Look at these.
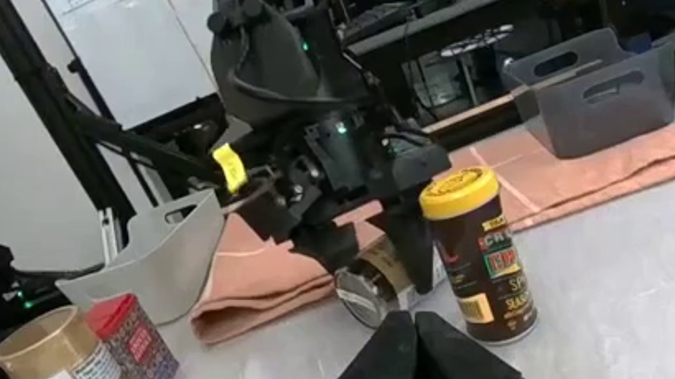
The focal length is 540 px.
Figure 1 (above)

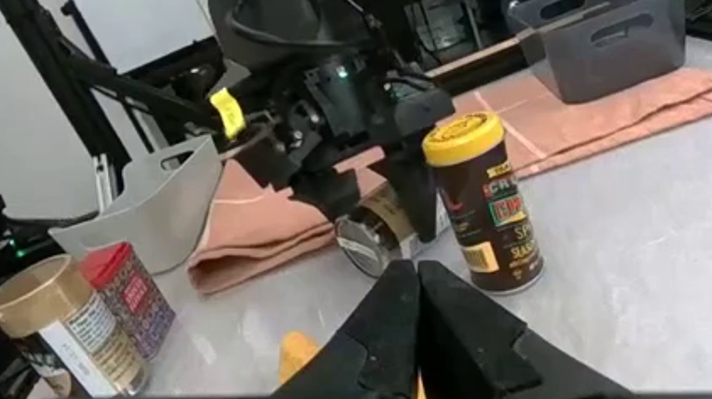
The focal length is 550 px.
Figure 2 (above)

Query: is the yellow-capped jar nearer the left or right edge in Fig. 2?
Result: Right
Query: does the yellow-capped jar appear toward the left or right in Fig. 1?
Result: Right
